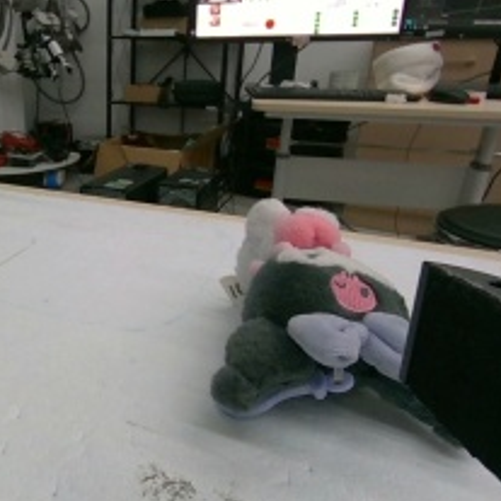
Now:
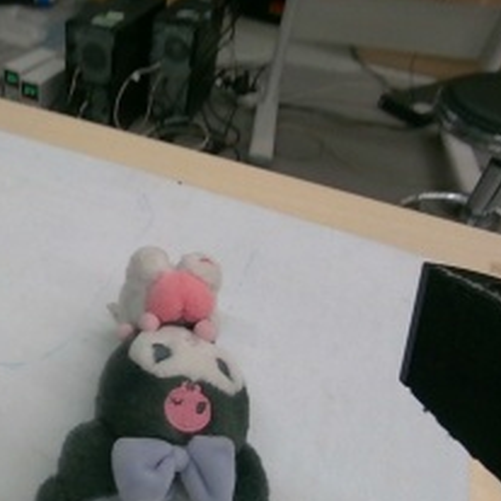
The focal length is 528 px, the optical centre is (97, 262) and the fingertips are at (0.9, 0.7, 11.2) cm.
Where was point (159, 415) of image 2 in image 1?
[328, 294]
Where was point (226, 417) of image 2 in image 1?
[390, 305]
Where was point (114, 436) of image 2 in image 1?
[285, 320]
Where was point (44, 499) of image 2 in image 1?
[222, 384]
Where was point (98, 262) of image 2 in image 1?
[193, 268]
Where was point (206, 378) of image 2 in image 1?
[362, 272]
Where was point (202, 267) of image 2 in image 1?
[319, 212]
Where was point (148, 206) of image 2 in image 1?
[226, 237]
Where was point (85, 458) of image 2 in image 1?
[259, 343]
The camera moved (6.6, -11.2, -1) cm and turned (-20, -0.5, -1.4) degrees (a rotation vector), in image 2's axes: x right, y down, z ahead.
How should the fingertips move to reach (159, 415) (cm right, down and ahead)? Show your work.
Match in image 1: (328, 294)
Lens distortion: small
Without the rotation = (328, 294) rotated by (20, 0.5, 1.4) degrees = (344, 111)
Shift in y = 111 − 415 = -304 px
Pixels from centre = 111 − 262 = -151 px
Depth = (focal length × move down − pixels from centre × move ahead) / shift = (528 × (-11.2) − (-151) × (-1)) / (-304) = (-5913.6 − 151) / (-304) = -6064.6 / (-304) = 19.9 cm
Right of the camera = (x − centre x) × depth / focal length = (159 − 97) × 19.9 / 528 = 2.3 cm
Down from the camera = (y − centre y) × depth / focal length = (415 − 262) × 19.9 / 528 = 5.8 cm
Offset = (right, down, depth) − fingertips = (2.3, 5.8, 19.9) − (0.9, 0.7, 11.2) = (1.4, 5.1, 8.7) cm
If I closed now, would that point be between the fingertips? no
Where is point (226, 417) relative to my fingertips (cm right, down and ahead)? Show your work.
Match in image 1: (390, 305)
Lens distortion: small
Without the rotation = (390, 305) rotated by (20, 0.5, 1.4) degrees = (406, 125)
Shift in y = 125 − 417 = -292 px
Pixels from centre = 125 − 262 = -137 px
Depth = (focal length × move down − pixels from centre × move ahead) / shift = (528 × (-11.2) − (-137) × (-1)) / (-292) = (-5913.6 − 137) / (-292) = -6050.6 / (-292) = 20.7 cm
Right of the camera = (x − centre x) × depth / focal length = (226 − 97) × 20.7 / 528 = 5.1 cm
Down from the camera = (y − centre y) × depth / focal length = (417 − 262) × 20.7 / 528 = 6.1 cm
Offset = (right, down, depth) − fingertips = (5.1, 6.1, 20.7) − (0.9, 0.7, 11.2) = (4.2, 5.4, 9.5) cm
If I closed now, would that point be between the fingertips? no
